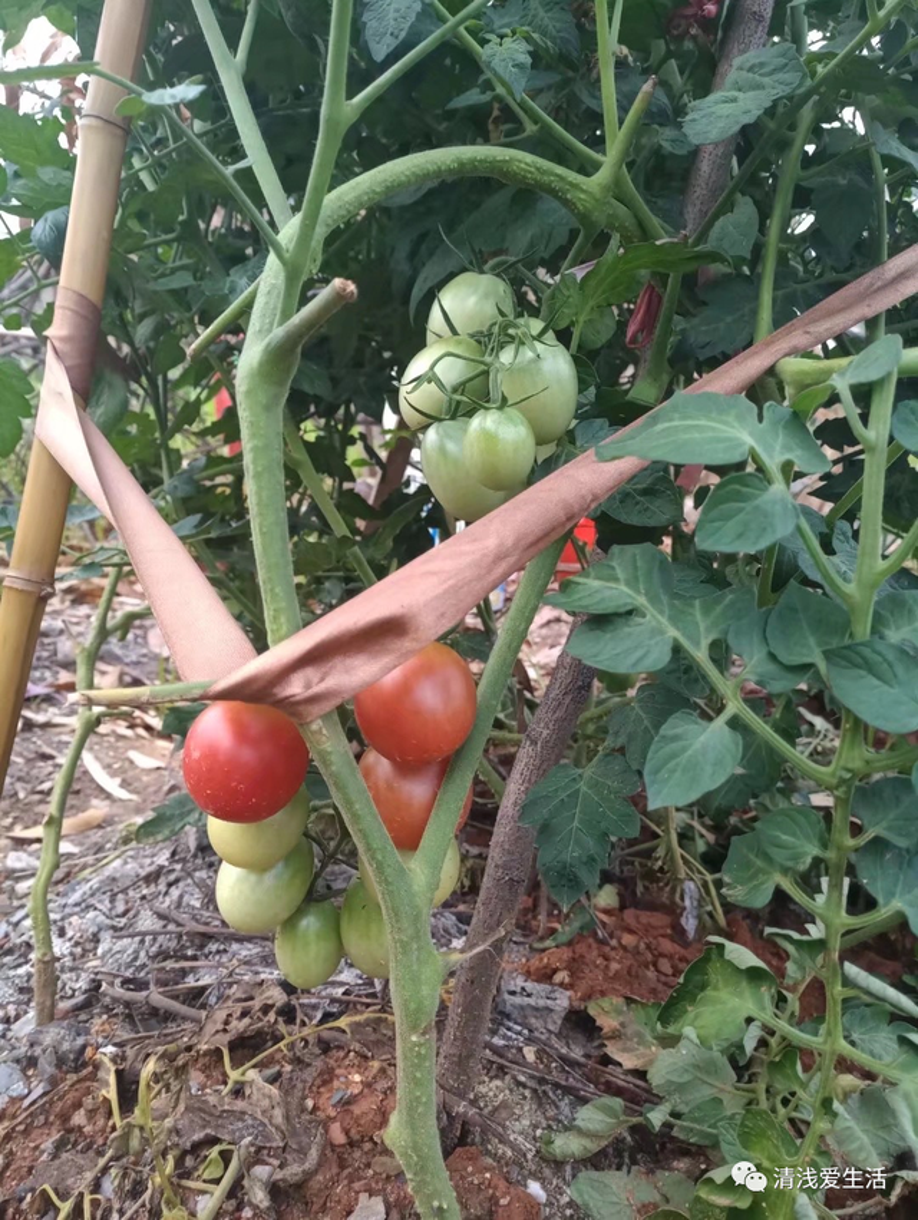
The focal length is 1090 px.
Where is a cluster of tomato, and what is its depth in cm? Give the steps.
Position in the image: (277, 810)
Edges: (237, 928), (446, 647)
Apparent span = sqrt((446 - 237)**2 + (928 - 647)**2) = 350 px
Actual span ~ 14.9 cm
Depth = focal length * actual span / apparent span = 1090 * 14.9 / 350 = 46.4 cm
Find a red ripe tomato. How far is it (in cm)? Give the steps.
Position in the image: (244, 760)
Edges: (182, 766), (309, 756)
Apparent span = sqrt((309 - 182)**2 + (766 - 756)**2) = 127 px
Actual span ~ 5.0 cm
Depth = focal length * actual span / apparent span = 1090 * 5.0 / 127 = 42.9 cm
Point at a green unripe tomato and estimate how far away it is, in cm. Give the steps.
Position in the image: (541, 383)
Edges: (525, 318), (554, 439)
Apparent span = sqrt((554 - 525)**2 + (439 - 318)**2) = 124 px
Actual span ~ 5.3 cm
Depth = focal length * actual span / apparent span = 1090 * 5.3 / 124 = 46.6 cm
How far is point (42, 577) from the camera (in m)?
0.616
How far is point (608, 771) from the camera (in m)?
0.515
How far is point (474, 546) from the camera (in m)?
0.406
